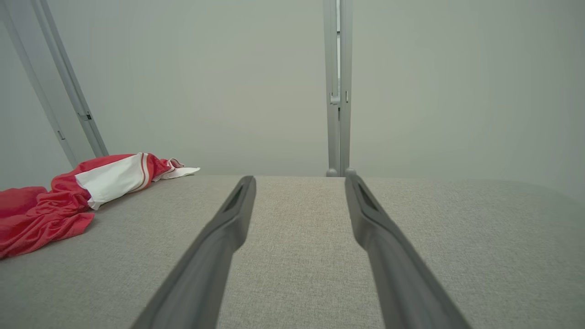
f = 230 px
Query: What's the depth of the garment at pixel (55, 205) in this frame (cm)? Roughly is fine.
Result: 38 cm
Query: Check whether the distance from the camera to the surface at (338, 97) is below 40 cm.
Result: No
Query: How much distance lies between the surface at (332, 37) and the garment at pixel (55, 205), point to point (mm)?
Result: 740 mm
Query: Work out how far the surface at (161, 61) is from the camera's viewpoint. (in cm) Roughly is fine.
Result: 76 cm
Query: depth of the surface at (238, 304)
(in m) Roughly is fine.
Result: 0.23 m
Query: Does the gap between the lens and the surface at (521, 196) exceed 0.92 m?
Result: No
